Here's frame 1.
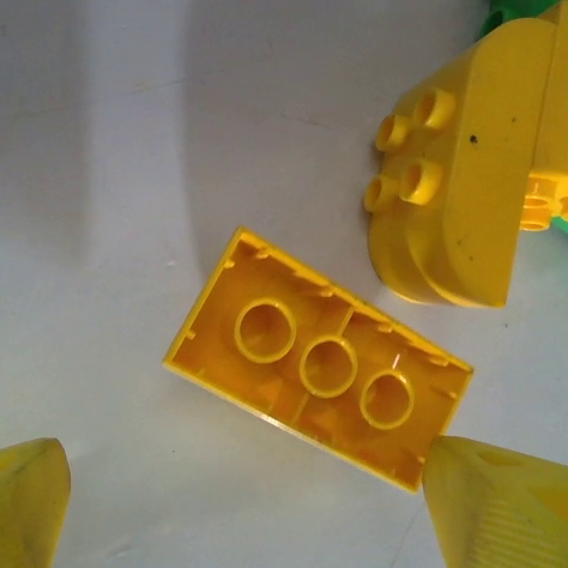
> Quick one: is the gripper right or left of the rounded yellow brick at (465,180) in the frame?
left
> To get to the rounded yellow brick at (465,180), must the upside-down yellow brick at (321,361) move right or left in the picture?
right
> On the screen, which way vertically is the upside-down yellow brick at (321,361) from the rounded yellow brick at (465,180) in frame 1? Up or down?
down
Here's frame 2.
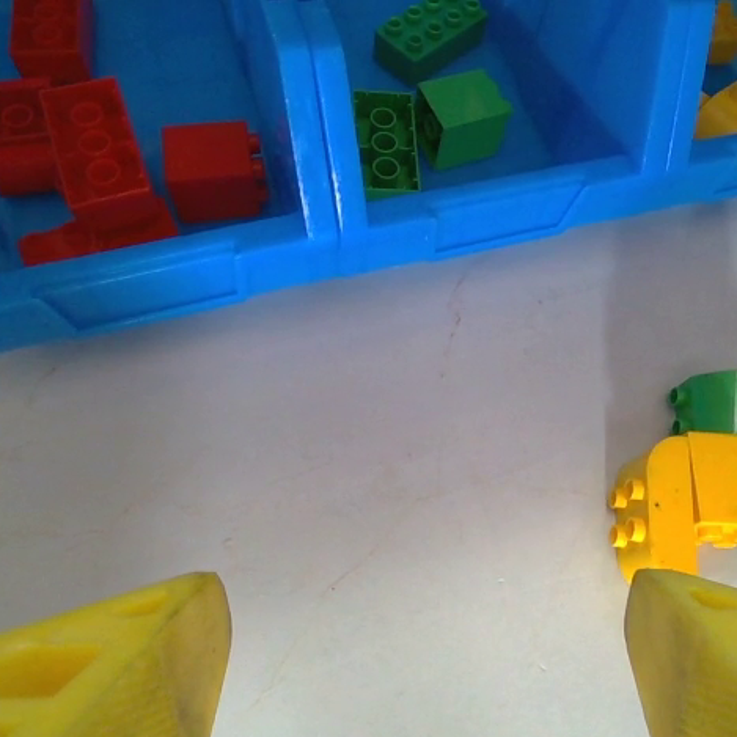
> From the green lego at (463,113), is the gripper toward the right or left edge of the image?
left
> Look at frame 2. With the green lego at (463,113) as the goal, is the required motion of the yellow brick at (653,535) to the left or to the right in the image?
left
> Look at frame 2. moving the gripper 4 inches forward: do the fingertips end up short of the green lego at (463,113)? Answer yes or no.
yes
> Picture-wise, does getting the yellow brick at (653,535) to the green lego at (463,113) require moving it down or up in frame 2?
up
